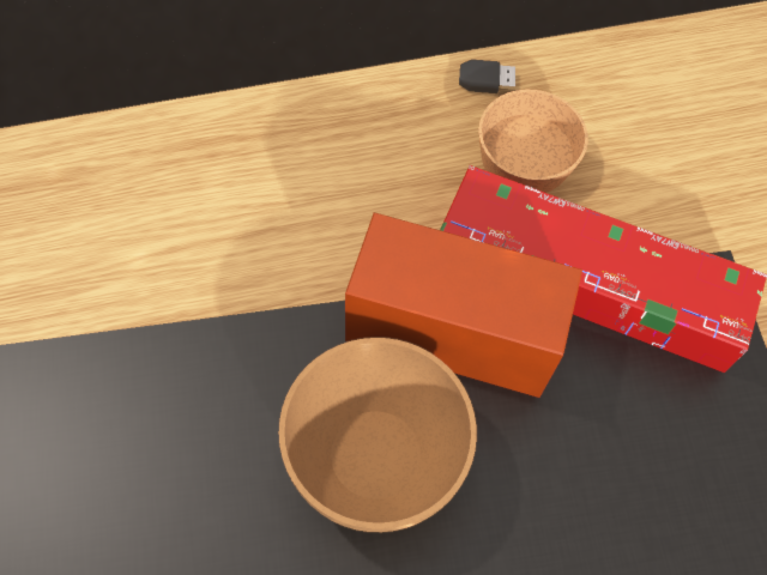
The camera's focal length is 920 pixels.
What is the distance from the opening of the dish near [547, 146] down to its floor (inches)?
0.6

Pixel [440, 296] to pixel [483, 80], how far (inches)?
6.6

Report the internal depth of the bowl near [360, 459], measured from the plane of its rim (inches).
1.5

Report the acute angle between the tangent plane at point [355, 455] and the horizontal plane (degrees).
0

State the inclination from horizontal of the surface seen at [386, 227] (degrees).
0

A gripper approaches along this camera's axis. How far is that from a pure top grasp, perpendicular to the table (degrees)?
26

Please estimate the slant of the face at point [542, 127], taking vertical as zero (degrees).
90

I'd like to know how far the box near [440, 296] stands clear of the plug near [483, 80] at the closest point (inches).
4.8

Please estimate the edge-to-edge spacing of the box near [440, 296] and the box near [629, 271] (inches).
0.2

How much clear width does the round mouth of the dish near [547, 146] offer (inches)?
2.1

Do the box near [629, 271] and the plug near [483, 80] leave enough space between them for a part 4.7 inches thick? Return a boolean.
False

